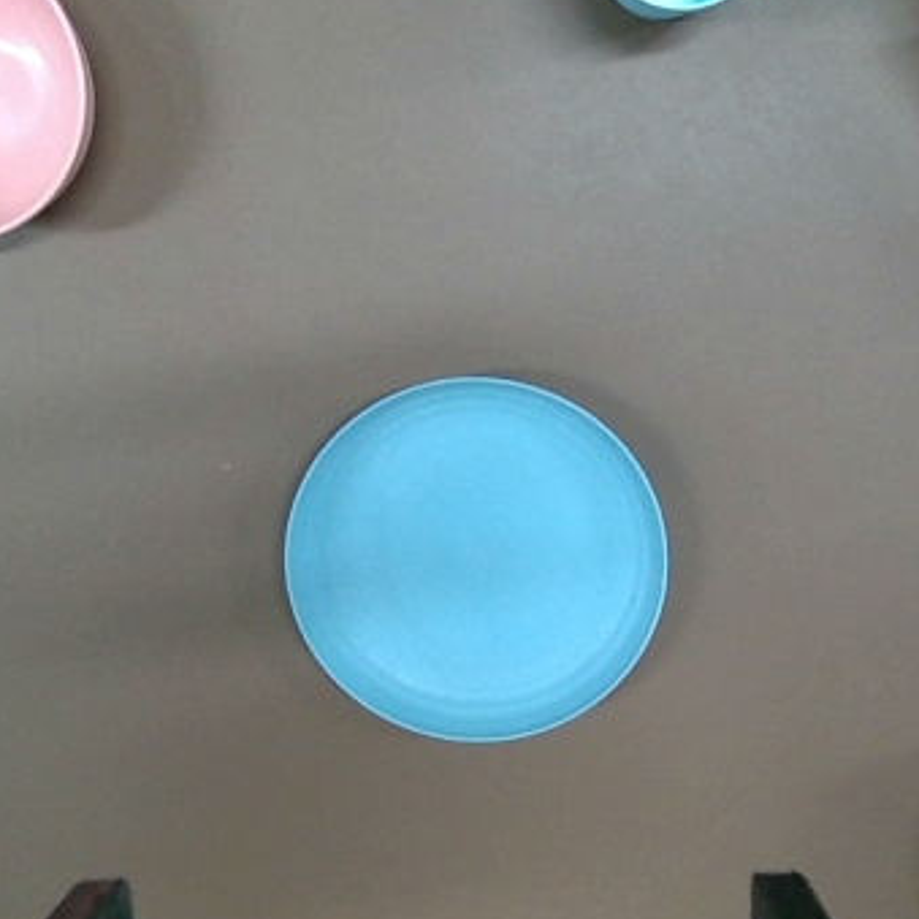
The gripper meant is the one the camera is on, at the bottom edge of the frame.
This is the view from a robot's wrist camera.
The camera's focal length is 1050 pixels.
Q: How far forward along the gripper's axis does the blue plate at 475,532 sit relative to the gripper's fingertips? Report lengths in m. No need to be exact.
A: 0.40m.
